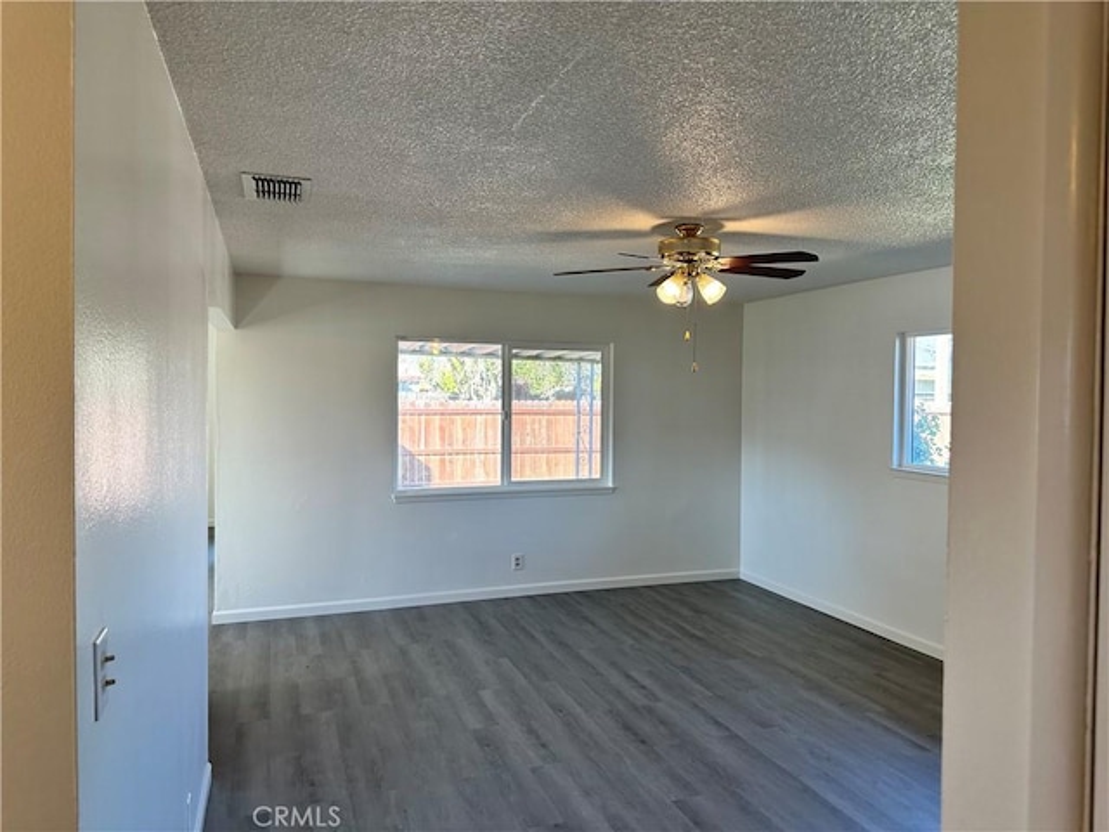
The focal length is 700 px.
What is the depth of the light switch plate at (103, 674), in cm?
104.5
